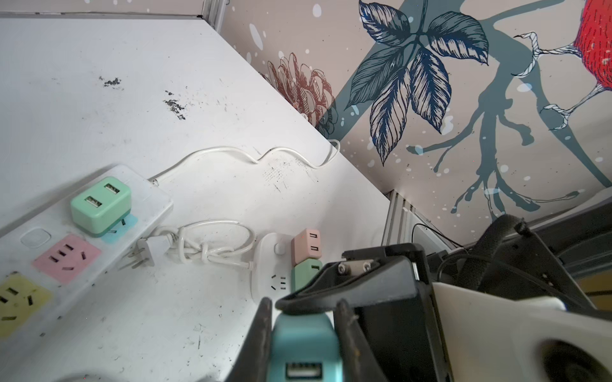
The distance separating the teal plug located at 306,344 and the spot at 158,292 is roughly 25 centimetres.
The depth at the white power strip located at 150,206 is 26 centimetres.
Between the spot at 237,224 and the green adapter located at 100,206, the one that comes first in depth is the green adapter located at 100,206.
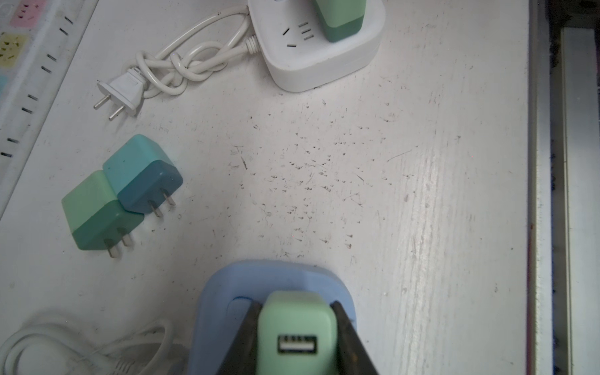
The distance separating the blue socket cube located at 280,277 and the spot at 177,135 is roughly 15 centimetres.
The depth at the spot at 420,266 is 16 centimetres.
Between the blue socket cube located at 280,277 and the spot at 303,134, the one that comes first in depth is the blue socket cube located at 280,277.
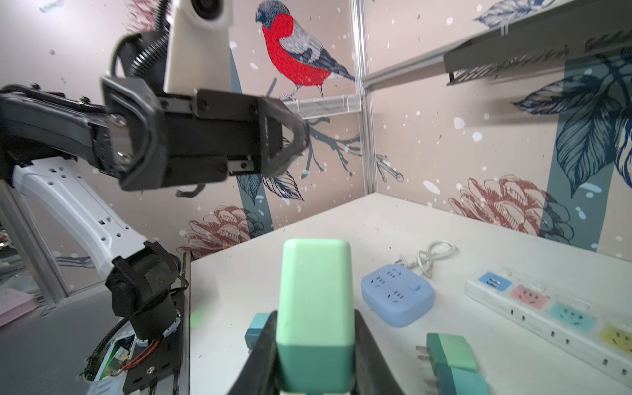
The distance separating the spot at 534,359 and the spot at 407,254 is roughly 25 centimetres.
The depth at the spot at 482,58 is 41 centimetres.
Between the spot at 407,254 and the plug located at 314,308, the one that comes first in depth is the plug located at 314,308.
